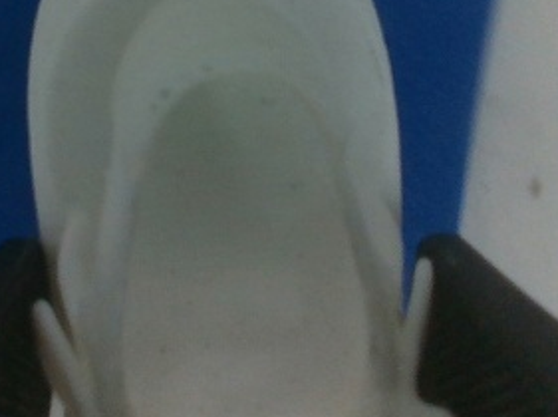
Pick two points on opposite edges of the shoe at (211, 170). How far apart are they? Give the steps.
Real span ≈ 6.0 cm
Endpoints: (37, 201), (397, 139)
Span in pixels = sqrt((397 - 37)^2 + (201 - 139)^2) = 365 px
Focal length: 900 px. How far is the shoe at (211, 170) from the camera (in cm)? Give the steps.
Depth = focal length * real span / span in pixels = 900 * 6.0 / 365 = 14.8 cm
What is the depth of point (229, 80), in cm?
13.5
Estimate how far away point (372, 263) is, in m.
0.140
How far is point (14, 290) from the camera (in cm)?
10.5
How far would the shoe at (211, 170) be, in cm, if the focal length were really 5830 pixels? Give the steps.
Depth = focal length * real span / span in pixels = 5830 * 6.0 / 365 = 95.8 cm
